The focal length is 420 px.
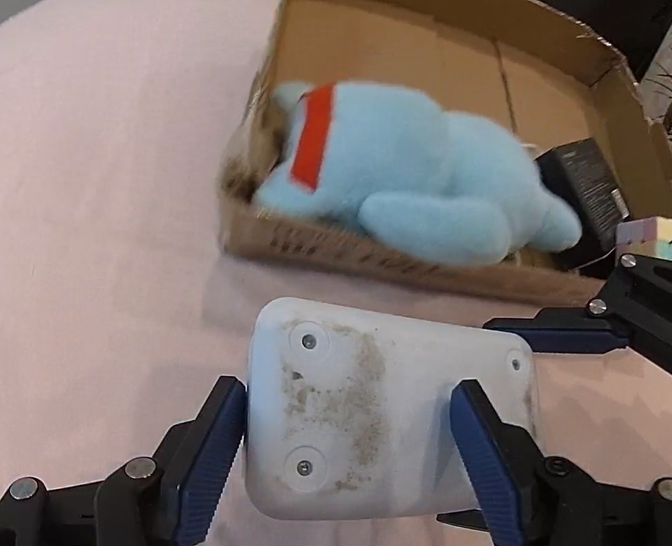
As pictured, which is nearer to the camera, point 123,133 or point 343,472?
point 343,472

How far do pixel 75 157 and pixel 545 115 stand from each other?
46.3 centimetres

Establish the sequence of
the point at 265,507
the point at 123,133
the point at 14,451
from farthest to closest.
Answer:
1. the point at 123,133
2. the point at 14,451
3. the point at 265,507

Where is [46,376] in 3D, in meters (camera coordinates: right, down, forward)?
(-0.157, 0.056, 0.183)

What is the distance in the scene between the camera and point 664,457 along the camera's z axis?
238 millimetres

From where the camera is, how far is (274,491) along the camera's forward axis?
9.6cm

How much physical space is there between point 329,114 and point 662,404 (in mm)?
357

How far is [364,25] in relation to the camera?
36.7 centimetres

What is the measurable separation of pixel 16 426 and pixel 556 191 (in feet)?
1.293

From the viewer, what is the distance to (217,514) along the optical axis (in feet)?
0.553

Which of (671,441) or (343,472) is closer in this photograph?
(343,472)

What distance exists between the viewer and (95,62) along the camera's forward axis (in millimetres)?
396

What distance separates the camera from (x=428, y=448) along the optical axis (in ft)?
0.367

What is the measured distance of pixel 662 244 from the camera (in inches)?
9.33

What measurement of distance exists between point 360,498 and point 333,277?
0.596 ft

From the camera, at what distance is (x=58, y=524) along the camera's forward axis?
0.059m

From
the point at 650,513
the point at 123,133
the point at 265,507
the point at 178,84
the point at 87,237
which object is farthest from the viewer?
the point at 178,84

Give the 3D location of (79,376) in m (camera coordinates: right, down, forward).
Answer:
(-0.137, 0.055, 0.190)

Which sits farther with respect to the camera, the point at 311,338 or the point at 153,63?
the point at 153,63

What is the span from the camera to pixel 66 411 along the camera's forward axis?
17.6 centimetres

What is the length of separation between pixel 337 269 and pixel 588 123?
38.5cm

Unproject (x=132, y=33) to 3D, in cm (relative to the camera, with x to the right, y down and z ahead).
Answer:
(-28.7, -33.3, 46.9)

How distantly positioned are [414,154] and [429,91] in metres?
0.192
